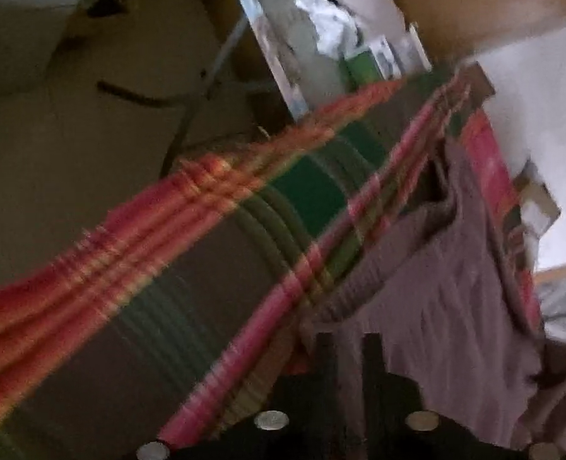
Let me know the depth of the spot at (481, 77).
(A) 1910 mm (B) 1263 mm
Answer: B
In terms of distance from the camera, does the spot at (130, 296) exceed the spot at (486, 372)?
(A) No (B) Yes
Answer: A
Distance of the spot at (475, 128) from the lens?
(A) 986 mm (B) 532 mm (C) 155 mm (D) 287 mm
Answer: B
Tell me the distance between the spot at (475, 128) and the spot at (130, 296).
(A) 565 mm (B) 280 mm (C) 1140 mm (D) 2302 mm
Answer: A
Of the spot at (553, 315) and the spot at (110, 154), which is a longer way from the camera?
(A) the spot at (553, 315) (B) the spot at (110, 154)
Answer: A
